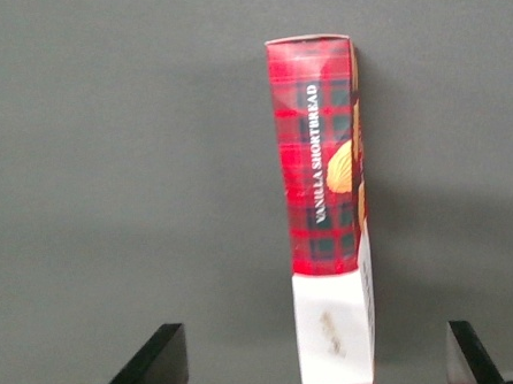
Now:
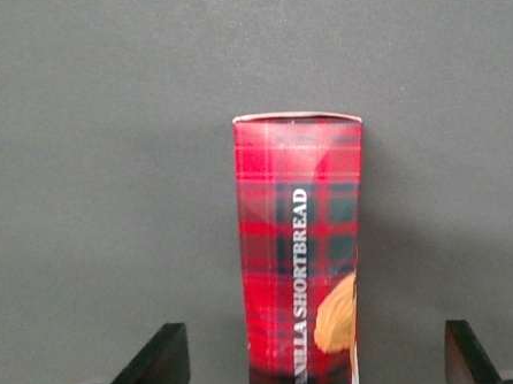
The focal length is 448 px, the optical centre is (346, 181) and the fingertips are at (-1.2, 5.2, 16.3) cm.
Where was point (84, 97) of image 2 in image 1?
[148, 45]
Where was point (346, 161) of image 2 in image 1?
[341, 65]
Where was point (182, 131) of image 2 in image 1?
[224, 66]
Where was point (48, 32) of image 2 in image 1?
out of view
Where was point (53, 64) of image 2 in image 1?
[124, 22]
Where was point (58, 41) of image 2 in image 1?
[126, 4]
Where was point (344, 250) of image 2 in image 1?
[343, 124]
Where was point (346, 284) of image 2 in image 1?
[345, 147]
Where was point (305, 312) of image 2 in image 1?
[320, 165]
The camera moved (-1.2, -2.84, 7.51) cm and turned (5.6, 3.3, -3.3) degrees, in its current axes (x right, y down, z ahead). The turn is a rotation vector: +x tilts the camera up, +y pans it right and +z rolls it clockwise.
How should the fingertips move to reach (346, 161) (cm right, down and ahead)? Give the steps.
Same point in image 1: (341, 65)
Lens distortion: small
With the camera's turn undone = (341, 65) rotated by (-5.6, -3.3, 3.3) degrees = (321, 110)
Disparity in y = 110 - 161 = -51 px
Pixels from centre = 110 - 181 = -71 px
Depth = (focal length · move down - pixels from centre · move ahead) / disparity = (448 · (-2.84) - (-71) · 7.51) / (-51) = (-1272.32 - (-533.21)) / (-51) = -739.11 / (-51) = 14.5 cm
Right of the camera = (x - centre x) · depth / focal length = (346 - 346) · 14.5 / 448 = 0.0 cm
Down from the camera = (y - centre y) · depth / focal length = (161 - 181) · 14.5 / 448 = -0.6 cm
Offset = (right, down, depth) - fingertips = (0.0, -0.6, 14.5) - (-1.2, 5.2, 16.3) = (1.2, -5.8, -1.8) cm
Would the fingertips close on that exact spot? no
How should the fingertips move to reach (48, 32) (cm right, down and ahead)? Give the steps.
Same point in image 1: out of view, so can't triangulate
Estimated depth ≈ 22.4 cm
Right of the camera = (x - centre x) · depth / focal length = (48 - 346) · 22.4 / 448 = -14.9 cm
Down from the camera = (y - centre y) · depth / focal length = (32 - 181) · 22.4 / 448 = -7.5 cm
Offset = (right, down, depth) - fingertips = (-14.9, -7.5, 22.4) - (-1.2, 5.2, 16.3) = (-13.7, -12.7, 6.1) cm
Would the fingertips close on that exact spot? no
